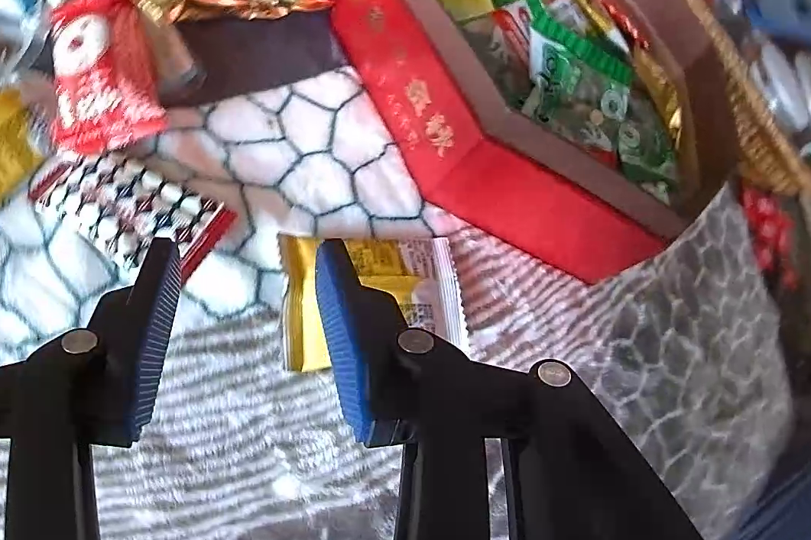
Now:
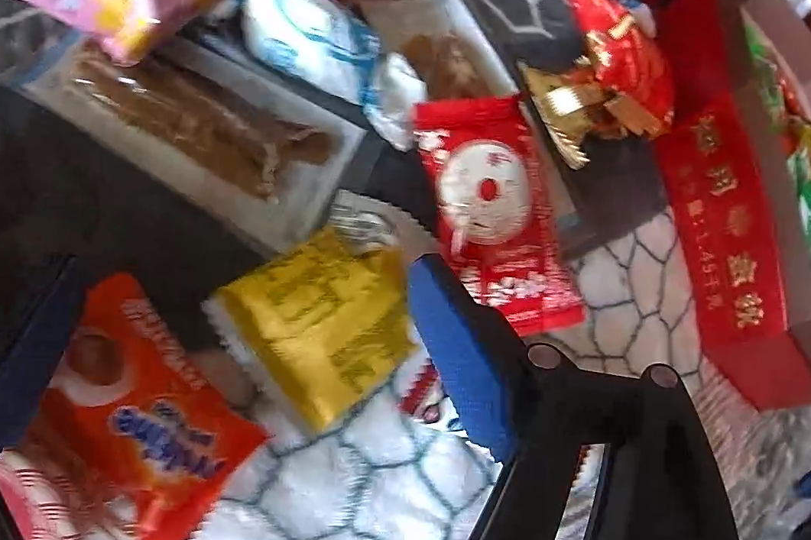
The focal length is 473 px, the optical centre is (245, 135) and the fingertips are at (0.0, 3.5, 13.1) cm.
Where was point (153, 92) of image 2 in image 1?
out of view
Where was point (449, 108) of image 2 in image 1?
[70, 5]
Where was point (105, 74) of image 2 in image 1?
out of view
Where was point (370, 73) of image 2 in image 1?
[32, 0]
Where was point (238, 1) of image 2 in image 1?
out of view
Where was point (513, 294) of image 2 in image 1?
[95, 108]
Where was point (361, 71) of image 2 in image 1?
out of view
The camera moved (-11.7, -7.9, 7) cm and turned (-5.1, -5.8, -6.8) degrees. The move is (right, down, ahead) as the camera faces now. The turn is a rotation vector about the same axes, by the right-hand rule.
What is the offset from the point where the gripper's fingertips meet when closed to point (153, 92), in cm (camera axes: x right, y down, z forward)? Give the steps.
Same point in image 1: out of view, so can't triangulate
Depth ≈ 15.0 cm
Right of the camera = (x - centre x) * depth / focal length = (153 - 245) * 15.0 / 473 = -2.9 cm
Down from the camera = (y - centre y) * depth / focal length = (92 - 135) * 15.0 / 473 = -1.4 cm
From the fingertips = (right, down, depth) - fingertips = (-2.9, -1.4, 15.0) - (0.0, 3.5, 13.1) = (-2.9, -4.9, 1.9) cm
Between the fingers? no
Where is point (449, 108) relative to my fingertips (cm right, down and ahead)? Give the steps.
Same point in image 1: (70, 5)
Lens distortion: too large to triangulate
Depth ≈ 13.6 cm
Right of the camera ≈ 6.3 cm
Down from the camera ≈ -0.8 cm
From the fingertips = (right, down, depth) - fingertips = (6.3, -0.8, 13.6) - (0.0, 3.5, 13.1) = (6.3, -4.3, 0.5) cm
Between the fingers? no
